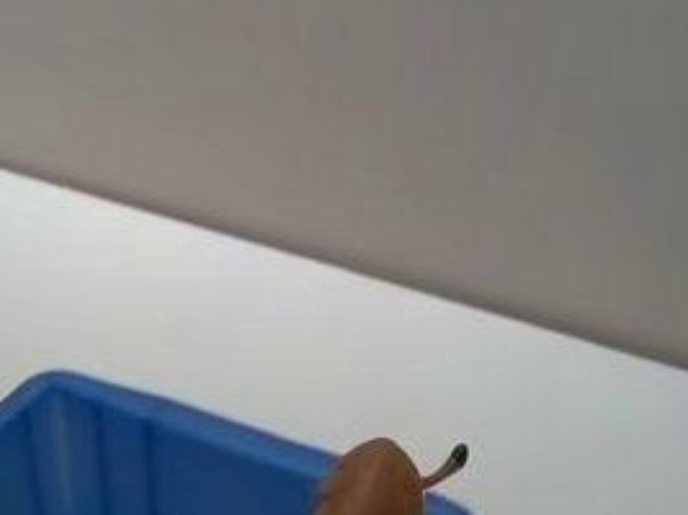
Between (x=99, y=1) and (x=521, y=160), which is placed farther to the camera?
(x=99, y=1)

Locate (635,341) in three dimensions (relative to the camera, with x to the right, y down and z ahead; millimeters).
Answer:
(155, 46, 558)

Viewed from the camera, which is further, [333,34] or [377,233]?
[377,233]

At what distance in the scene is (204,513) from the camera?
1.219 feet

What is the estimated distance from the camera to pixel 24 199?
2.160 feet

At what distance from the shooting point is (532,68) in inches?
20.54

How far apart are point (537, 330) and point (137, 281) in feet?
0.740

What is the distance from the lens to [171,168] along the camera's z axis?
2.110ft

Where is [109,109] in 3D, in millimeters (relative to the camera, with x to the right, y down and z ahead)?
(-147, -92, 643)

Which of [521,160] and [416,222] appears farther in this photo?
[416,222]

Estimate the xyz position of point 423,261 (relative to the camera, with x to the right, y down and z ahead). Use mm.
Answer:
(45, 4, 594)

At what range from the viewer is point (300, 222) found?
24.38 inches

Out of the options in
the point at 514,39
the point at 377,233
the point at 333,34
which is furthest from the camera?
the point at 377,233

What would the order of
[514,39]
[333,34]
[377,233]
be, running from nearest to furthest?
[514,39]
[333,34]
[377,233]

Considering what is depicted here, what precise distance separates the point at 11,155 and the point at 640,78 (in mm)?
413

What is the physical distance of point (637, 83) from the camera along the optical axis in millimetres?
503

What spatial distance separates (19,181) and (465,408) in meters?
0.355

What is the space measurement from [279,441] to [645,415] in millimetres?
229

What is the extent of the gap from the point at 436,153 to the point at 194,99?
15.2cm

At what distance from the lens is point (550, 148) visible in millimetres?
534

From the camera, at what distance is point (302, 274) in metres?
0.601

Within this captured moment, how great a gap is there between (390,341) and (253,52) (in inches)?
7.04

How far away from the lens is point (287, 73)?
1.903 ft
